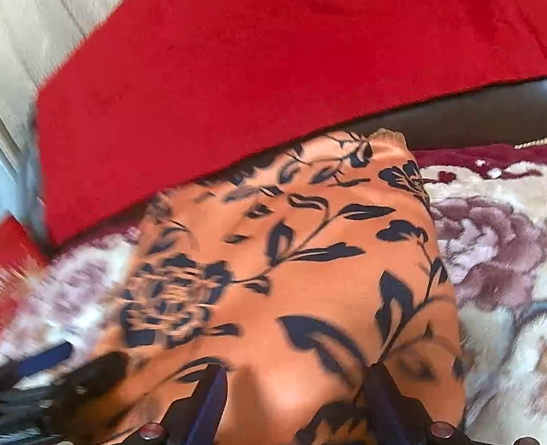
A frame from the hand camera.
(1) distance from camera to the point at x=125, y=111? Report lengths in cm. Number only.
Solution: 57.8
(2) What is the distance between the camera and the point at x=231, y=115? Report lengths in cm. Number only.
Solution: 47.6
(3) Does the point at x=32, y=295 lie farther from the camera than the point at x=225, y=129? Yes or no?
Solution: Yes
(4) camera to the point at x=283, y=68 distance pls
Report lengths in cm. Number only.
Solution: 43.1
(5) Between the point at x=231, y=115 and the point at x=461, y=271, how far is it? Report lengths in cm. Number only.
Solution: 39.9
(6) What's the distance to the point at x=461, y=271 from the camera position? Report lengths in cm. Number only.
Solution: 20.2
